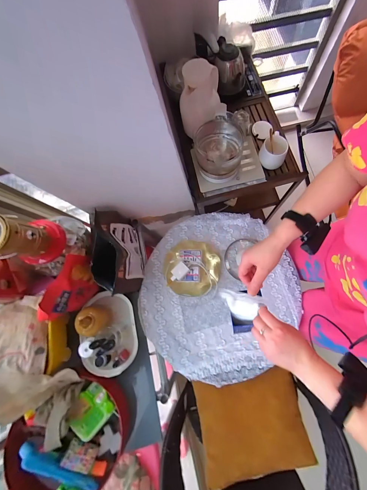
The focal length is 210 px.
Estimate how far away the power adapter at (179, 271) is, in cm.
74.1
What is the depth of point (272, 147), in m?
0.712
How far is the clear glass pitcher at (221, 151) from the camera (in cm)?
68.8
